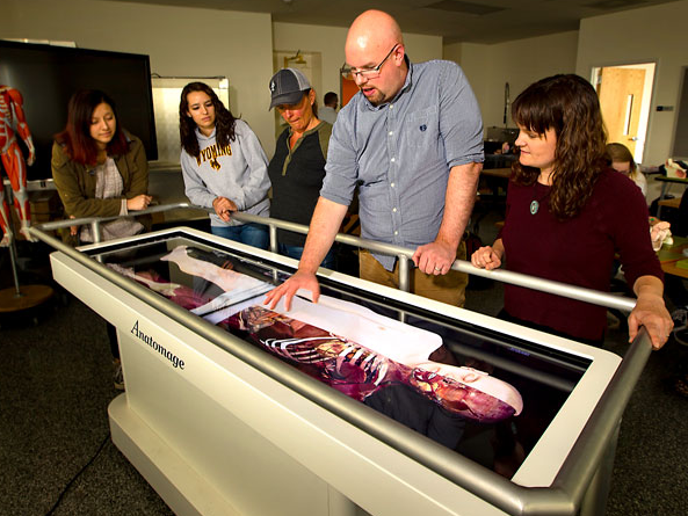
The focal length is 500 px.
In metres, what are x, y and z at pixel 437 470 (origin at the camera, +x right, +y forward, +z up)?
(0.12, 0.63, -0.28)

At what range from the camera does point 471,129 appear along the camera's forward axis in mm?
1599

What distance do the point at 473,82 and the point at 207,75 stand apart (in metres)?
5.97

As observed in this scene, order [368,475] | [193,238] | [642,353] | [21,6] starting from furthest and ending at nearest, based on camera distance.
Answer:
[21,6]
[193,238]
[642,353]
[368,475]

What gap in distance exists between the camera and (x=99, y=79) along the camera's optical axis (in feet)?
16.1

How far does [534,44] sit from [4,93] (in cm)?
925

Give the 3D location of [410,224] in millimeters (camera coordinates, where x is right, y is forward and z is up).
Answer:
(239, 1769, 120)

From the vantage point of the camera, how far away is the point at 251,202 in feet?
8.74

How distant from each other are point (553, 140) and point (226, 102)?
6.63m

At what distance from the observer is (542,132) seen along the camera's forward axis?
139cm

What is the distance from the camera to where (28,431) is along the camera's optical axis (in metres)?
2.42

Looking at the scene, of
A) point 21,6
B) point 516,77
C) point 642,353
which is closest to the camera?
point 642,353

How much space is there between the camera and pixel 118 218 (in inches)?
103

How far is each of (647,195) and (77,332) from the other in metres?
7.62

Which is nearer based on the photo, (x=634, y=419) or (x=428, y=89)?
(x=428, y=89)

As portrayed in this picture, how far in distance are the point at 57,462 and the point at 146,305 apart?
124 cm

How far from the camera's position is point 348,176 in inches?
70.5

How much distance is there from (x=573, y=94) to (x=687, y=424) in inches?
77.1

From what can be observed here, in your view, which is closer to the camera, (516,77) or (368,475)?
(368,475)

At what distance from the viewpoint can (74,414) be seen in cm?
253

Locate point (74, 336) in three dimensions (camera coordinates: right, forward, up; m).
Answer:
(-1.83, 3.49, -0.54)

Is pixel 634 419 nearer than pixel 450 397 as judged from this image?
No

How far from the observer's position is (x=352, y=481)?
2.60ft
